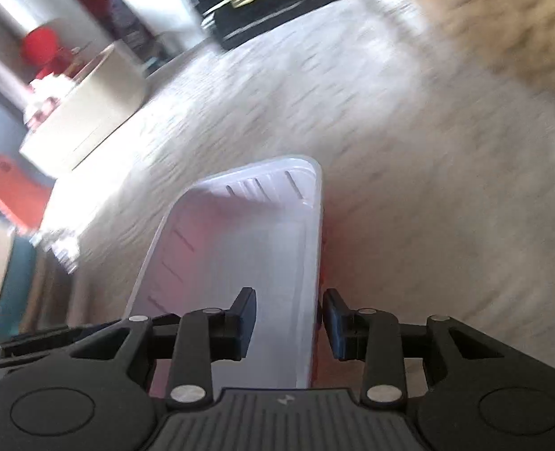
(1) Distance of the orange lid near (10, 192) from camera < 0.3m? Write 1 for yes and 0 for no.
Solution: 0
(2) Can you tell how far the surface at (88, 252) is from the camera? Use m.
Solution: ~0.338m
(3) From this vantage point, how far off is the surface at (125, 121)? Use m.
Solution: ~0.471m
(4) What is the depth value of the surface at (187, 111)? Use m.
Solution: ~0.378m
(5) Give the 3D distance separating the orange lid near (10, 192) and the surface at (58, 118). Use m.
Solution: ~0.340m
